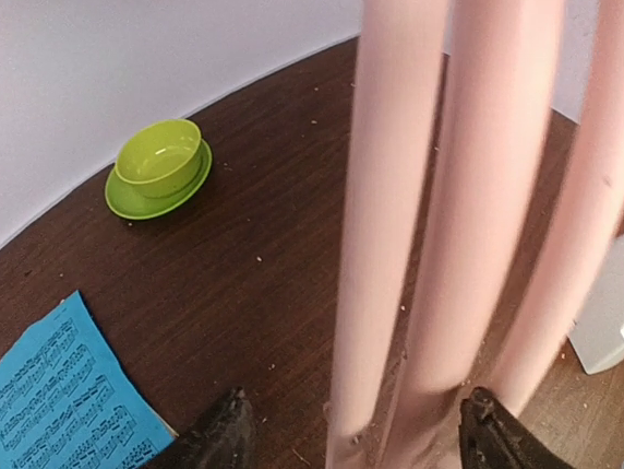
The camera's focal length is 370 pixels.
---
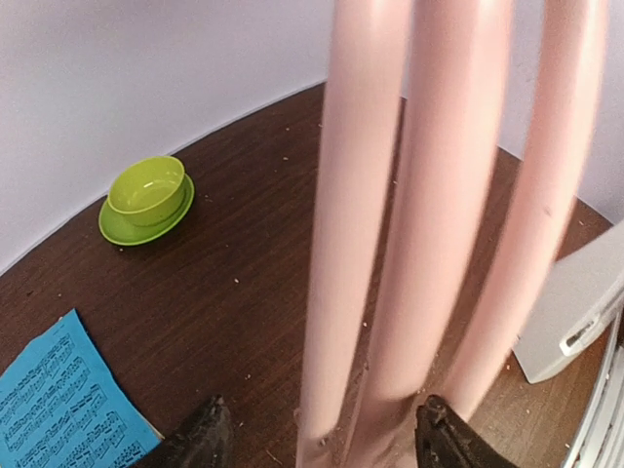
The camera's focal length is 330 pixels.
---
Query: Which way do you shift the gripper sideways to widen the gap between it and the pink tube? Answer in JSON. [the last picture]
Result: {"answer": "left"}
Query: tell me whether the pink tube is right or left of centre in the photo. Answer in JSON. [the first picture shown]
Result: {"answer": "right"}
